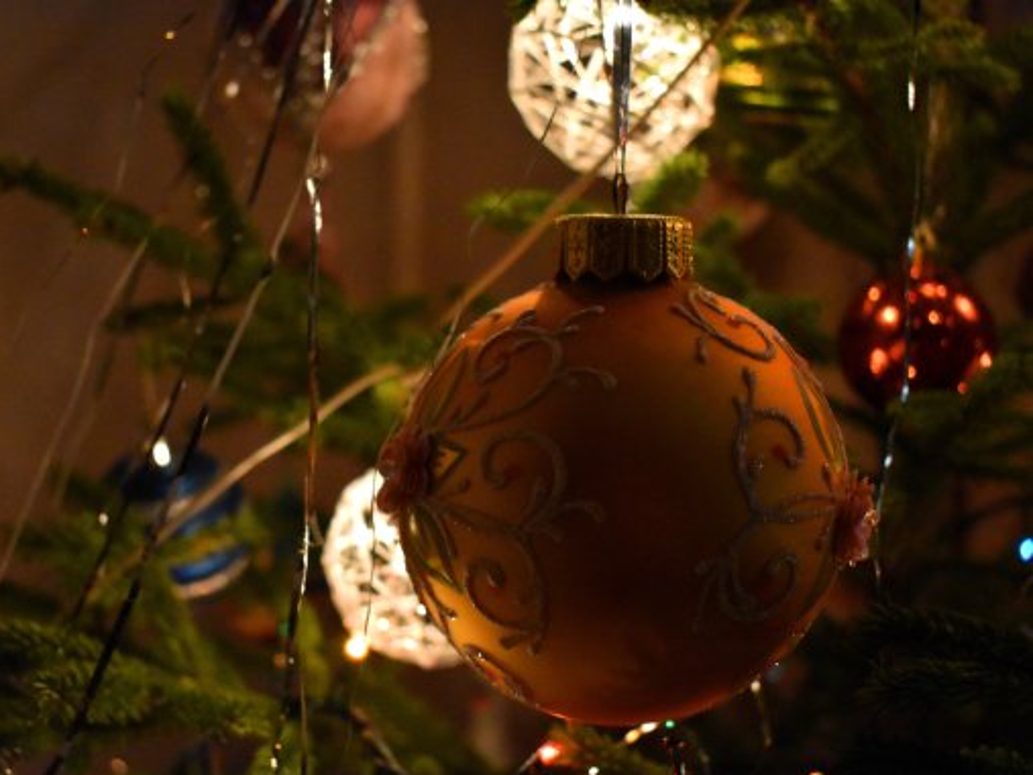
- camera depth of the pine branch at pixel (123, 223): 580 mm
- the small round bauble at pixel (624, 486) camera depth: 406 mm
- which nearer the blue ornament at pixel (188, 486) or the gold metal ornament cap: The gold metal ornament cap
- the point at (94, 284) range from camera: 814 mm
